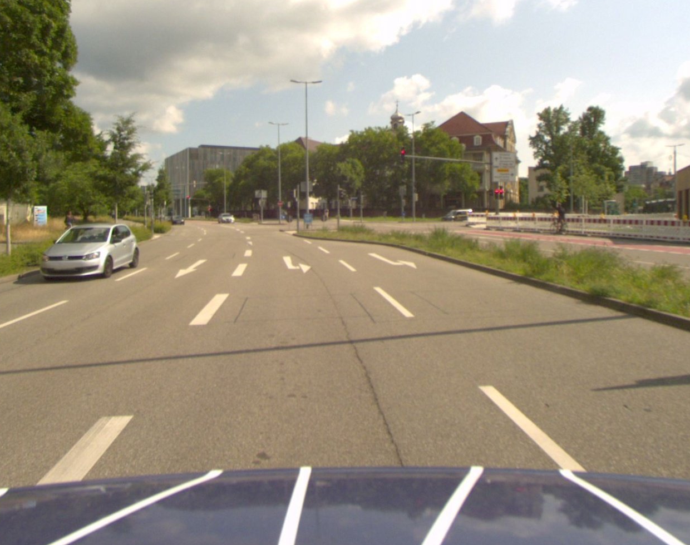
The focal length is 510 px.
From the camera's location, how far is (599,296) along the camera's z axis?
8260mm

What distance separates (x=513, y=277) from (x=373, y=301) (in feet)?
12.0

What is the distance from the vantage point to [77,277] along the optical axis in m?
12.2

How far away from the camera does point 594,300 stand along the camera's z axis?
8.36 meters

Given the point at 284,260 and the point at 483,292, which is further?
the point at 284,260

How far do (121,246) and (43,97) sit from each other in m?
14.3

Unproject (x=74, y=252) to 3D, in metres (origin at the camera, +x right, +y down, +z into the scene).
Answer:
(-7.01, -0.51, 12.49)

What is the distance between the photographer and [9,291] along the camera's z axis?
11.8 meters

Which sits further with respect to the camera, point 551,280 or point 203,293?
point 203,293

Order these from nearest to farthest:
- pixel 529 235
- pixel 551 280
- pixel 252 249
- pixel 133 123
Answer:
pixel 551 280
pixel 252 249
pixel 133 123
pixel 529 235

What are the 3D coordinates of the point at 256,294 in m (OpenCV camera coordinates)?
(-1.92, 0.44, 10.61)

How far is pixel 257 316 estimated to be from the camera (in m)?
8.40

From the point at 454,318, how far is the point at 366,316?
4.38ft

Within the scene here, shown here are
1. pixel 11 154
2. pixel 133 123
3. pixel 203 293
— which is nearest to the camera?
pixel 203 293

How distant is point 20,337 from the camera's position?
719cm

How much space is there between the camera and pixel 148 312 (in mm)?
8805

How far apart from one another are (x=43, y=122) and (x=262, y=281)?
2045 centimetres

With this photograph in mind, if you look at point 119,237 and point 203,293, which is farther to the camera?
point 119,237

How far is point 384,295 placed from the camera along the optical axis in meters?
10.1

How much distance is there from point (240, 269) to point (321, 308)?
22.2 ft

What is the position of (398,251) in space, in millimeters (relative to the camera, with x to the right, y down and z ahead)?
(1937, -896, 19966)

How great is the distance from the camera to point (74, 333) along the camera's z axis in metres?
7.40

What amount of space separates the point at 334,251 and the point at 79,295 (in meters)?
11.1
